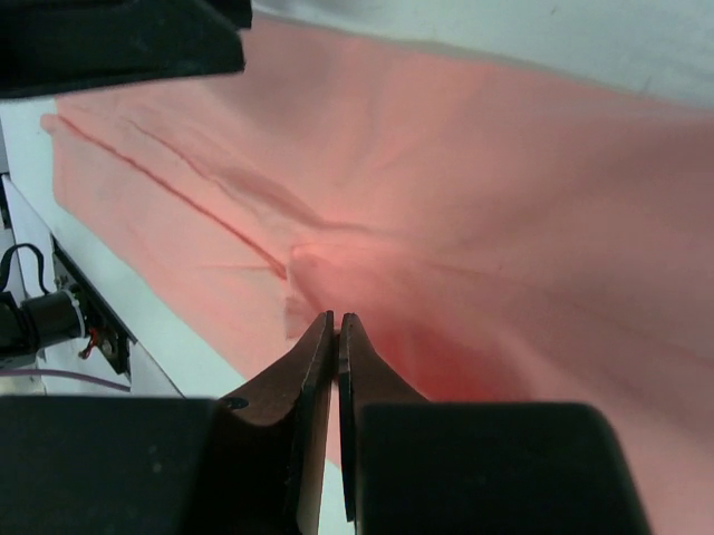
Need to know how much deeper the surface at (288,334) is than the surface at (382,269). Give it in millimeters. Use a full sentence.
Along the depth axis, the surface at (288,334) lies beyond the surface at (382,269) by 62 millimeters.
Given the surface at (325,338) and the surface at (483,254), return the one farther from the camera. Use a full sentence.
Of the surface at (325,338) and the surface at (483,254), the more distant from the viewpoint is the surface at (483,254).
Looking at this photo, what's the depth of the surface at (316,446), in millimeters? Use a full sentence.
The surface at (316,446) appears at a camera distance of 45 millimeters.
